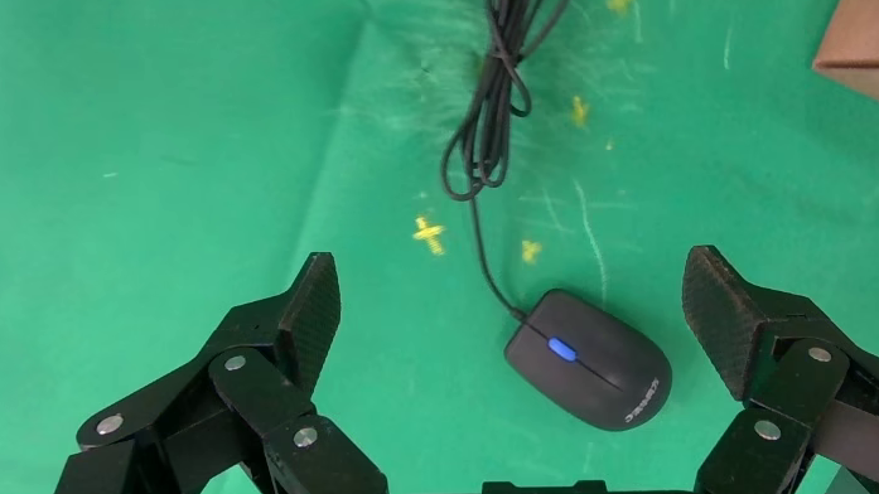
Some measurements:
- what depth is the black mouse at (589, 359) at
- 301 millimeters
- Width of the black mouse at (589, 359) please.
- 58 millimeters
